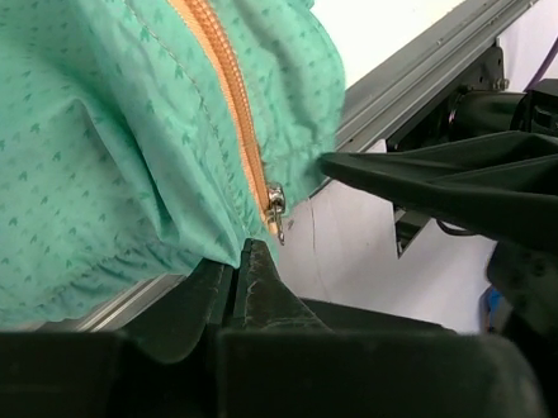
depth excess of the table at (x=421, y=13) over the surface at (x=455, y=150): 214 mm.
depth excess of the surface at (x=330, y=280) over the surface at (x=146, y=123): 261 mm.
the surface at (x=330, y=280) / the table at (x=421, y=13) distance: 223 mm.
